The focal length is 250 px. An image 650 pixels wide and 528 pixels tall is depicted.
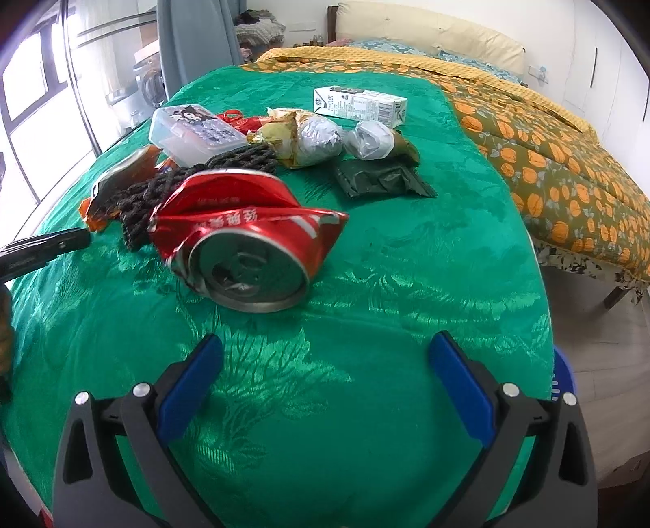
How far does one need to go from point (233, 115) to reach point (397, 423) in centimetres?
34.3

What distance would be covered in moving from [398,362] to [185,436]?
10.5cm

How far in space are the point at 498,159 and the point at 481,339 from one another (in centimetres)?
40.4

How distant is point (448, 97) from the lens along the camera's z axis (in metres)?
0.388

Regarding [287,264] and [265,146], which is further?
[265,146]

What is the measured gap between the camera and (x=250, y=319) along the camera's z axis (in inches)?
4.66

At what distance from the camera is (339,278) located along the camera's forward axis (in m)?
0.133

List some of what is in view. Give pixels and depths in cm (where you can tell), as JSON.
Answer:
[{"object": "crushed red can", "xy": [244, 244], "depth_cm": 9.8}, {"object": "orange-flowered quilt", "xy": [548, 162]}, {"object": "milk carton", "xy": [359, 104], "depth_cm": 25.8}, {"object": "dark green pouch", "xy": [378, 178], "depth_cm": 17.2}, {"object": "foil ball", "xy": [316, 142], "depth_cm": 17.2}]

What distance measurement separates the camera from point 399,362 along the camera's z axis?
104 millimetres

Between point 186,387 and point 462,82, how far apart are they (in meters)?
1.047

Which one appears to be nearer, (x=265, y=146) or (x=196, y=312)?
(x=196, y=312)

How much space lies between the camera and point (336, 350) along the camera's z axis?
10.8 centimetres

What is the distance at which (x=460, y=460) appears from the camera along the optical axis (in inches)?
2.82

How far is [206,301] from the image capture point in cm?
12.5

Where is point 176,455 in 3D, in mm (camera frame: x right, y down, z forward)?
(-68, 85, 74)

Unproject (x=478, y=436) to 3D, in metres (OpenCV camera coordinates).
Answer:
(0.050, 0.054, 0.055)

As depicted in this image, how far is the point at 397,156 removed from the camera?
0.589 feet

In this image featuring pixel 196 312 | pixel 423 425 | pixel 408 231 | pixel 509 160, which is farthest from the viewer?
pixel 509 160
